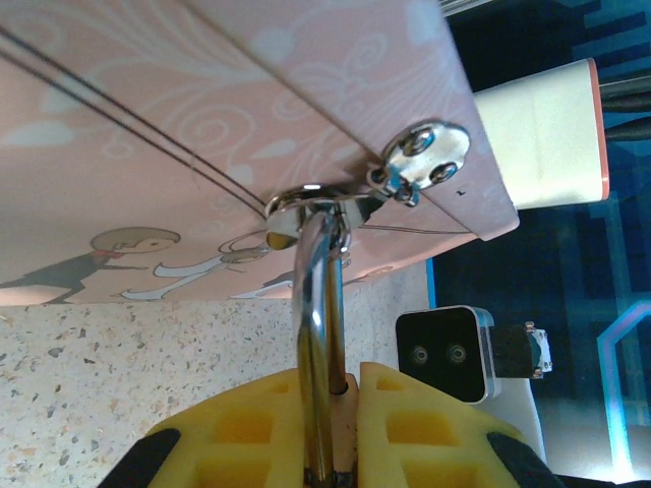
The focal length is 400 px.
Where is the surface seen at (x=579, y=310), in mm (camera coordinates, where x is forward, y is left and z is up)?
(527, -341, -90)

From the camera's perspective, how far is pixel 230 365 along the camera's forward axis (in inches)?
7.79

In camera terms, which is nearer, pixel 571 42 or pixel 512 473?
pixel 512 473

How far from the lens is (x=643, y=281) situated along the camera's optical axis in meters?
0.497

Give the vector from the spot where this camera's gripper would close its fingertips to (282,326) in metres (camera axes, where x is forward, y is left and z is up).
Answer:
(0.148, 0.028, -0.016)

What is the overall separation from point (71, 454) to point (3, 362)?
39 mm

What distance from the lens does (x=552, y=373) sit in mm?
535

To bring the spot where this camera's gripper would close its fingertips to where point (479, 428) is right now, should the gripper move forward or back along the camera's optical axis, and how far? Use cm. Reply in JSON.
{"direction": "back", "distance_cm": 3.0}

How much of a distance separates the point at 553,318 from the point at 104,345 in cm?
56.5

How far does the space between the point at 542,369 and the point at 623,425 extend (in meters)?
0.462

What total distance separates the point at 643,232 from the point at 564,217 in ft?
0.297

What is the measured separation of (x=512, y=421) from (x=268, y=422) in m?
0.144

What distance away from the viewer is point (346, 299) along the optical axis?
320 millimetres

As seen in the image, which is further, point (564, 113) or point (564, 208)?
point (564, 208)

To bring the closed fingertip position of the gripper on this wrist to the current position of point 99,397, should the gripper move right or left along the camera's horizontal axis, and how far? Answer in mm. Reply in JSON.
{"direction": "left", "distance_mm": 82}

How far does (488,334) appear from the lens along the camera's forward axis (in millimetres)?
177

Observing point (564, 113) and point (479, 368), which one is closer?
point (479, 368)

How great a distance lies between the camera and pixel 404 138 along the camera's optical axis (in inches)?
2.43

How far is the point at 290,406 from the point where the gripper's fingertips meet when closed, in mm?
25

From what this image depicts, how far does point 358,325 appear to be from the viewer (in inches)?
13.28

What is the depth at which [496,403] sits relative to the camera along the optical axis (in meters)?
0.173

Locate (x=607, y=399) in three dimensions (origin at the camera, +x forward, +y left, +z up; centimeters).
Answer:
(50.3, -36.3, -20.0)

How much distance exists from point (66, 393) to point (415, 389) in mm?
118

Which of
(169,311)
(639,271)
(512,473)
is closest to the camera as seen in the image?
(512,473)

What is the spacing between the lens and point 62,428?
0.419 ft

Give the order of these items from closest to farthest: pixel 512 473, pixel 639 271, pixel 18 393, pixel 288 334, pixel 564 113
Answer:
pixel 512 473 → pixel 18 393 → pixel 288 334 → pixel 564 113 → pixel 639 271

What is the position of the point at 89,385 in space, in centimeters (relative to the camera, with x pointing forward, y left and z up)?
(13.6, 8.2, -5.0)
